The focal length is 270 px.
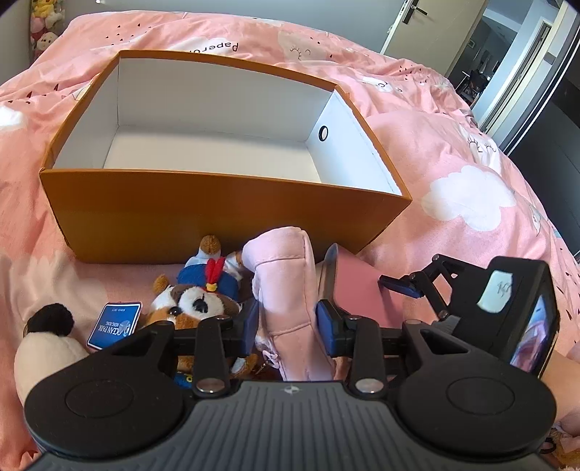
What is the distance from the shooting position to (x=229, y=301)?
0.17 metres

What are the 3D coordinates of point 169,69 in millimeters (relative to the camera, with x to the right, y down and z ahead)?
(-149, -214, 258)

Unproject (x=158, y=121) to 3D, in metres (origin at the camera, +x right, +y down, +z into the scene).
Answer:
(-0.183, -0.169, 0.316)

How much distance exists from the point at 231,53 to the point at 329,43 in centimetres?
55.7

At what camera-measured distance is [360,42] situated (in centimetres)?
154.7

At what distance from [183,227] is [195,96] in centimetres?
21.6

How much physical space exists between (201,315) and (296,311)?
0.181 feet

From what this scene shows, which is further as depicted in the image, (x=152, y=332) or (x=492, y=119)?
(x=492, y=119)

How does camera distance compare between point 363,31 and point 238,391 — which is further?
point 363,31

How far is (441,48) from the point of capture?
1536 mm

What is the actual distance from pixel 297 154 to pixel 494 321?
0.34 meters

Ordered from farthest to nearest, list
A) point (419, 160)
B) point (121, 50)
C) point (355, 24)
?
1. point (355, 24)
2. point (419, 160)
3. point (121, 50)

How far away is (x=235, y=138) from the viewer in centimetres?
36.8

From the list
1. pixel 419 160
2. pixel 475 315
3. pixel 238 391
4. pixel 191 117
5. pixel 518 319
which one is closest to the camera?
pixel 238 391

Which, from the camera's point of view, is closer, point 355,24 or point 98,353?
point 98,353

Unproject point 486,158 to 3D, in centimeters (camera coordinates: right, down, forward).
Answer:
(49.2, -21.5, 52.8)

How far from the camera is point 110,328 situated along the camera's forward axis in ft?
0.48

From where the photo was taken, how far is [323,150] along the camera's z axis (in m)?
0.38

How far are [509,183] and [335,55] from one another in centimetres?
68.6

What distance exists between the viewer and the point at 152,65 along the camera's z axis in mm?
245

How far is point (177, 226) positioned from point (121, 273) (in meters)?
0.08

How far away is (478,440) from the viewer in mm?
34

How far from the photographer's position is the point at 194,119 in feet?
1.09
